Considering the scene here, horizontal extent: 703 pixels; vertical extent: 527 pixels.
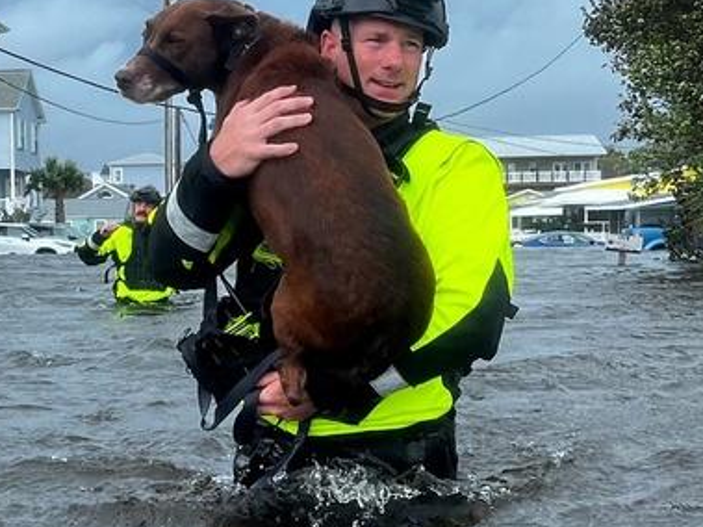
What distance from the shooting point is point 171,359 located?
9652 millimetres

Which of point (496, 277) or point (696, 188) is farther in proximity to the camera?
point (696, 188)

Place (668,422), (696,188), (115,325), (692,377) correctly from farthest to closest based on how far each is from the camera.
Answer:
(696,188)
(115,325)
(692,377)
(668,422)

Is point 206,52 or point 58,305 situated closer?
point 206,52

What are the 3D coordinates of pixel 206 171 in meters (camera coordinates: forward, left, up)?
(3.06, 0.36, 0.23)

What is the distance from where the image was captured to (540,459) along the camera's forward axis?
217 inches

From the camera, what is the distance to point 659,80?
25.5 meters

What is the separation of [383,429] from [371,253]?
76 cm

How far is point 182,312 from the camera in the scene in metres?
13.5

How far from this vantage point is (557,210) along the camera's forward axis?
8102 cm

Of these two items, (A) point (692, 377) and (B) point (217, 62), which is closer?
(B) point (217, 62)

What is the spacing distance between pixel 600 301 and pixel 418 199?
13360 mm

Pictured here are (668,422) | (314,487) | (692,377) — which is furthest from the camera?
(692,377)

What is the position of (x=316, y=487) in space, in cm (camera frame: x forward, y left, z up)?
(353, 10, -64)

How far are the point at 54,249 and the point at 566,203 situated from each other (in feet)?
97.7

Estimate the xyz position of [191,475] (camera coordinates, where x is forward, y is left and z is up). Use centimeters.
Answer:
(510, 66, -89)

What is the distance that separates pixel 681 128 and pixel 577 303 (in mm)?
10902

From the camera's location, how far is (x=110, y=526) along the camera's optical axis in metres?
4.18

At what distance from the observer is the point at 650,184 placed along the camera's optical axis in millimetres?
28729

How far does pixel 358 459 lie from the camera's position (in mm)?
3431

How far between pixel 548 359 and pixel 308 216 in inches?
274

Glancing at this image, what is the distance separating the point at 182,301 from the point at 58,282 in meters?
7.57

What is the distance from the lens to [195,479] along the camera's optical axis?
16.3 feet
